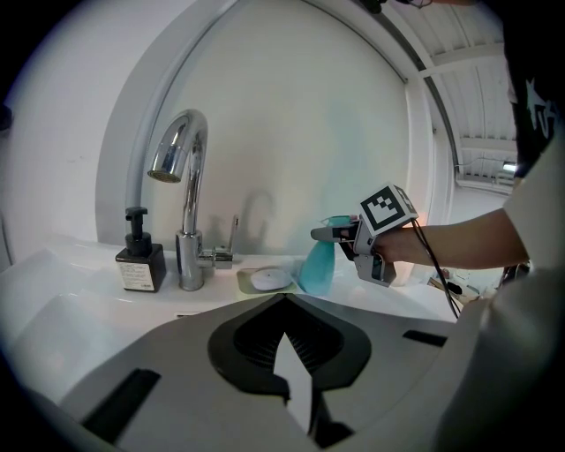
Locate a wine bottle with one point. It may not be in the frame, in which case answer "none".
none
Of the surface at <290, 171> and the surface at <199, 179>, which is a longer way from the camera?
The more distant is the surface at <290, 171>.
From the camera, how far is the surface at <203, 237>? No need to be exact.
390 mm.
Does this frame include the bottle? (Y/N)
Y
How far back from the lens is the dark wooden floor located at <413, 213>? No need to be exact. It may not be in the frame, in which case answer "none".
none
